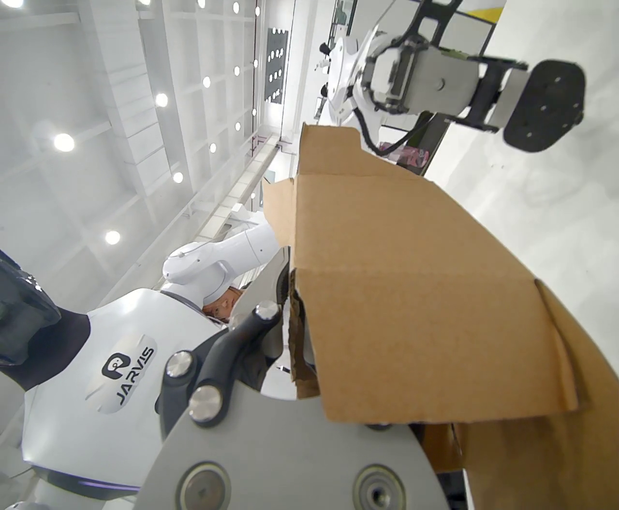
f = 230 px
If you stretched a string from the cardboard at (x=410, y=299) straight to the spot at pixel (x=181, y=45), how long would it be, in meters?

5.61 meters

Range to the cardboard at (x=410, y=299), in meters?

0.06 meters

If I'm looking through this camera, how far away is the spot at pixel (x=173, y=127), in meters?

4.39 meters

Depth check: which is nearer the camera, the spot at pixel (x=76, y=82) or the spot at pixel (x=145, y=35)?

The spot at pixel (x=76, y=82)

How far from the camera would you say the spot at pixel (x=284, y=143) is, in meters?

6.26 meters

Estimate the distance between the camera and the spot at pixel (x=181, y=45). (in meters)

3.88 meters

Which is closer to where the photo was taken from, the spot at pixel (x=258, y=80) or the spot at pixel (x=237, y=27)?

The spot at pixel (x=237, y=27)

